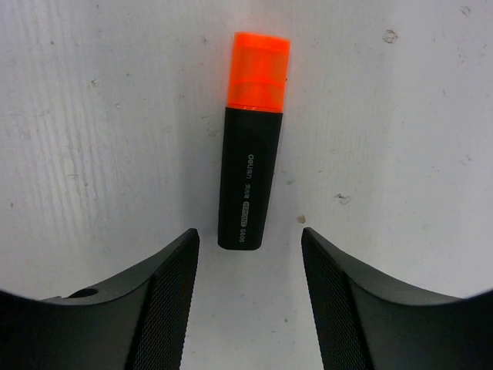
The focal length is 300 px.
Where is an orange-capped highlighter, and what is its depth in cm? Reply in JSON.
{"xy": [260, 57], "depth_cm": 13.0}
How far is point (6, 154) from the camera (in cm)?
13.4
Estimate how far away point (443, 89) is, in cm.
17.1
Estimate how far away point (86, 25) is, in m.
0.127
